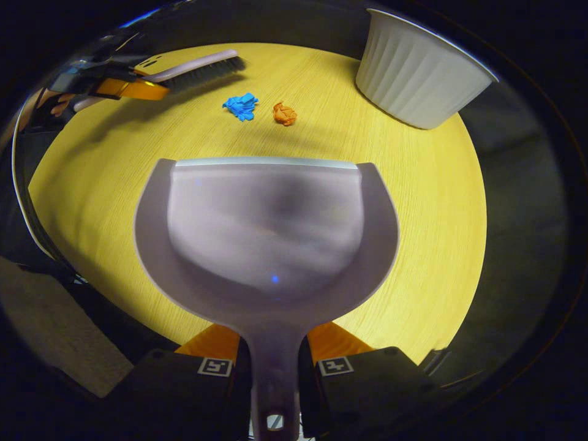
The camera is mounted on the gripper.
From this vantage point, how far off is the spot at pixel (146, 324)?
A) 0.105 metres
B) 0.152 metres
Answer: B)
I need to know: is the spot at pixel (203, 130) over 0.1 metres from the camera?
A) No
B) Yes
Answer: B)
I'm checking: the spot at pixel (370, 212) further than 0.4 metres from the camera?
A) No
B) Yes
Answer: A)
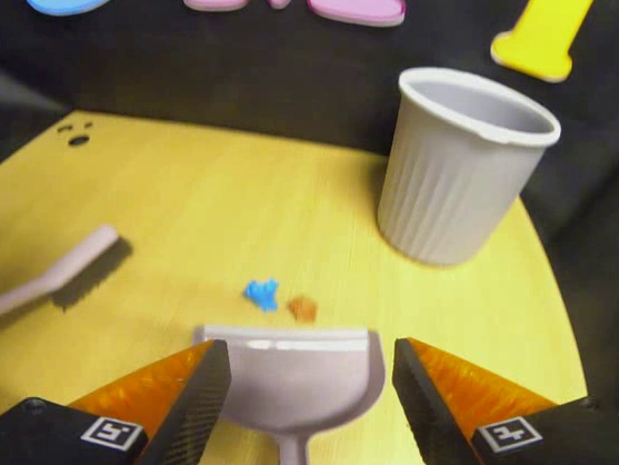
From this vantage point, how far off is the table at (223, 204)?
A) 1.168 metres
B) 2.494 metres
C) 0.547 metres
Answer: C)
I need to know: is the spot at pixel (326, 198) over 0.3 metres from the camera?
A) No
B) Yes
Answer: B)
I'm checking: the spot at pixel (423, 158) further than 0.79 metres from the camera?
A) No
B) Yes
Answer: A)
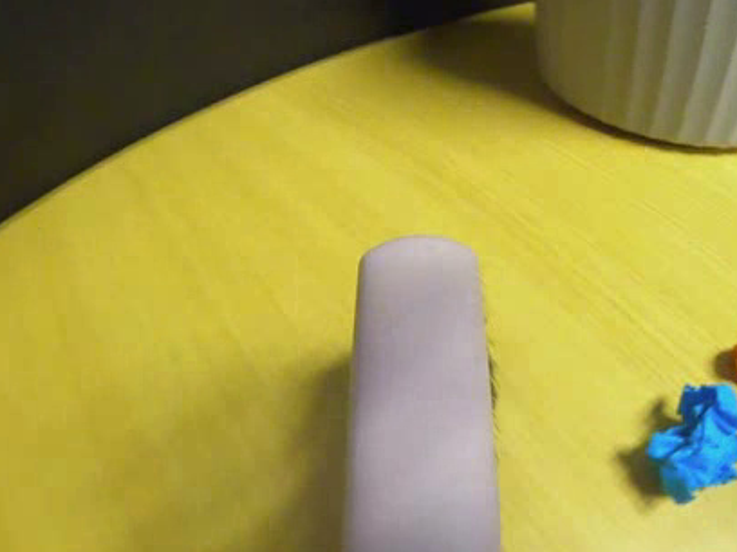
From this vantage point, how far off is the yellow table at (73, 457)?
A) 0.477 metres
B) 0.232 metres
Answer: B)
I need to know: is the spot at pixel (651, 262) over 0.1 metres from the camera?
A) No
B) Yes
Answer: B)
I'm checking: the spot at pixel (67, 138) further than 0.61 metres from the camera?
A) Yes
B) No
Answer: B)
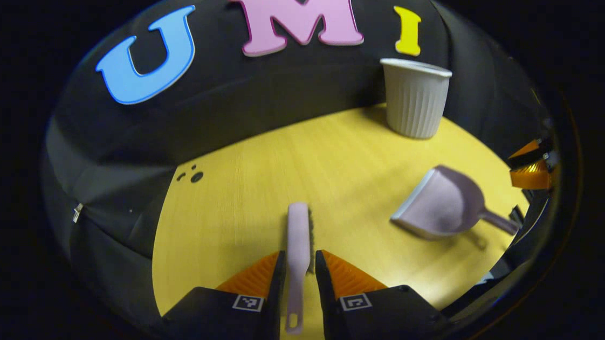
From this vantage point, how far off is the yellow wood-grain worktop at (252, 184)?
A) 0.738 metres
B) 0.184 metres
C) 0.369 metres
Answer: C)
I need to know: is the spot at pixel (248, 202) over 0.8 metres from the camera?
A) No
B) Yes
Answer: A)
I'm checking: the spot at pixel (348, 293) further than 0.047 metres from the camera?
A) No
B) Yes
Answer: B)
